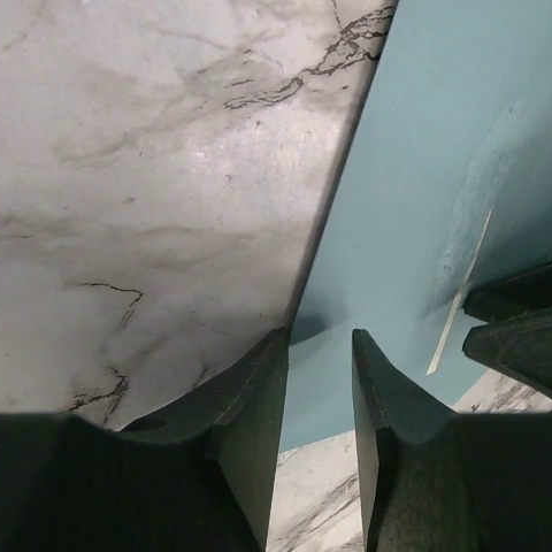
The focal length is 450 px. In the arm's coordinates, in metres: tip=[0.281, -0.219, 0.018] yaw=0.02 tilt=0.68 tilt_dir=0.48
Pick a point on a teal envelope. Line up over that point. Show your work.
Teal envelope: pixel (500, 114)
Spot straight below the gripper: (304, 326)
Error right in the picture ≈ 0.084 m
Error up in the picture ≈ 0.059 m
Picture right, in the arm's axes = (cos(yaw), sin(yaw)) = (cos(0.02), sin(0.02)) = (1.000, 0.020)
Picture up, in the arm's axes = (-sin(yaw), cos(yaw)) = (-0.020, 1.000)
Move = error right × picture right + error up × picture up = 0.084 × (1.000, 0.020) + 0.059 × (-0.020, 1.000) = (0.083, 0.061) m
Target = tip + move = (0.281, -0.219) + (0.083, 0.061) = (0.364, -0.158) m
Length of the move = √(0.083² + 0.061²) = 0.103 m
Lined up already (within 0.02 m)? 0.103 ≥ 0.02, so no
